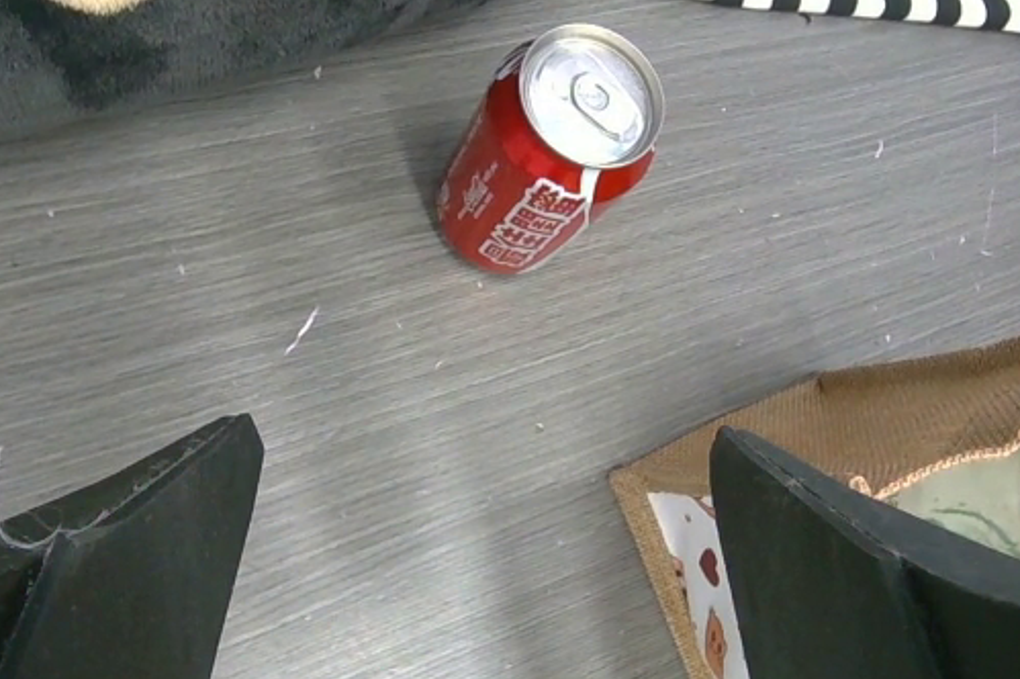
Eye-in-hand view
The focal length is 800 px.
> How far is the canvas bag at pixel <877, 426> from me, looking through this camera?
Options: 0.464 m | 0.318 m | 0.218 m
0.318 m
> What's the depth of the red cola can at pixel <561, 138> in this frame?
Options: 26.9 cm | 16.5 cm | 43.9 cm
26.9 cm
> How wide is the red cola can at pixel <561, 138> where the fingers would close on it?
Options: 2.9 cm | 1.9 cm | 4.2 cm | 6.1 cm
6.1 cm
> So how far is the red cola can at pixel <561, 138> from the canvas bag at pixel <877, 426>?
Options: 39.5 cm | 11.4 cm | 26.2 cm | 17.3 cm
17.3 cm
